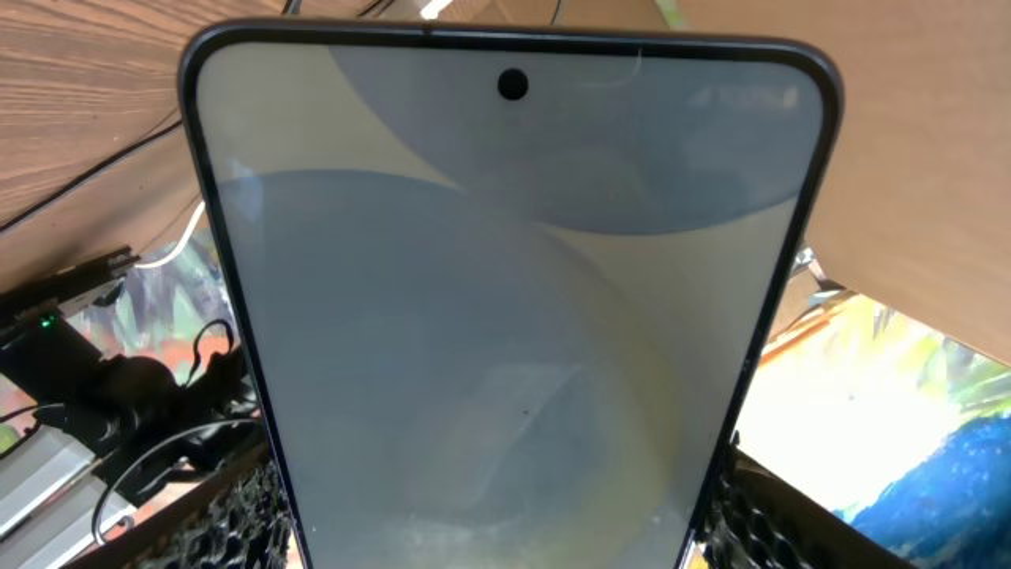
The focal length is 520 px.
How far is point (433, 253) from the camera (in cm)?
6.7
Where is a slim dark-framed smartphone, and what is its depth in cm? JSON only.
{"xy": [506, 301], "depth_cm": 7.0}
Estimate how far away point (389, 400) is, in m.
0.078
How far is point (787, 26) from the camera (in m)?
0.583
